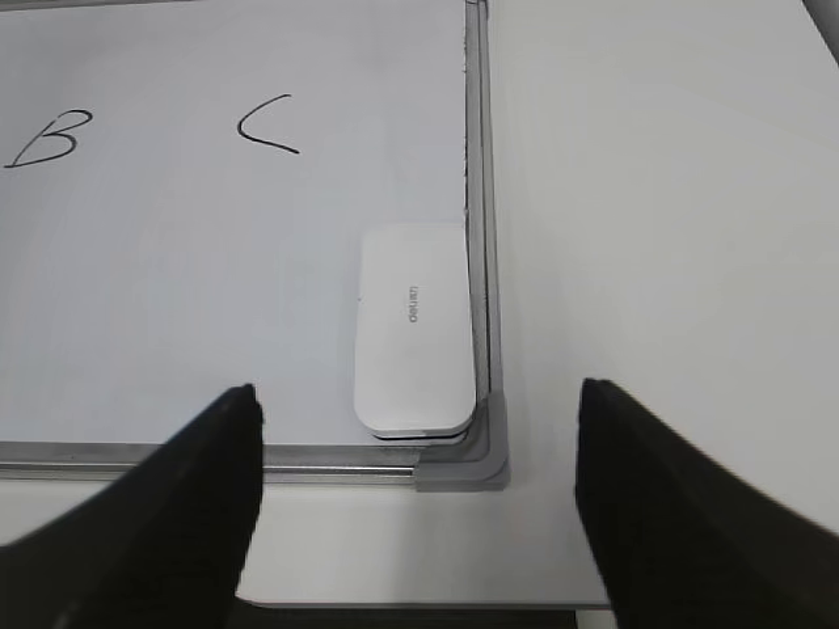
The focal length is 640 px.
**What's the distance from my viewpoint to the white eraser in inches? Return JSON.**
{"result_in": 13.3}

